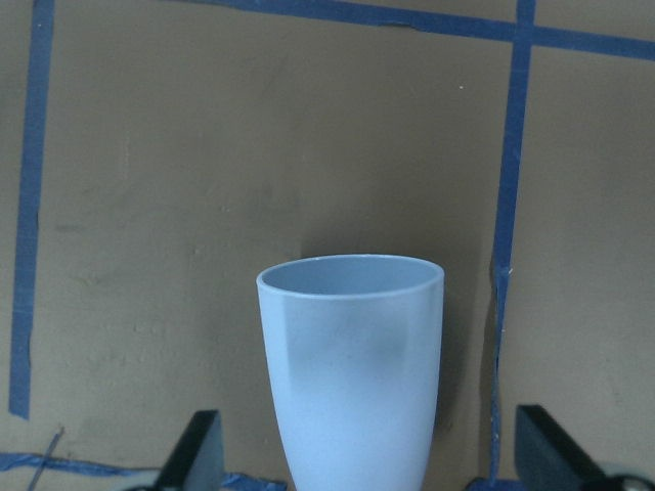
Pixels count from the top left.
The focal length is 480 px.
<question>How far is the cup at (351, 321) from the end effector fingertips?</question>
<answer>Distance from the claw tips to the cup at (351, 321) is estimated at 0.033 m.</answer>
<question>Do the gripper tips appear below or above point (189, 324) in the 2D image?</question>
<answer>In the 2D image, the gripper tips are below point (189, 324).</answer>
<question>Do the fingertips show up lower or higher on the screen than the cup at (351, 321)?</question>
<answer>In the photo, the fingertips appear lower than the cup at (351, 321).</answer>
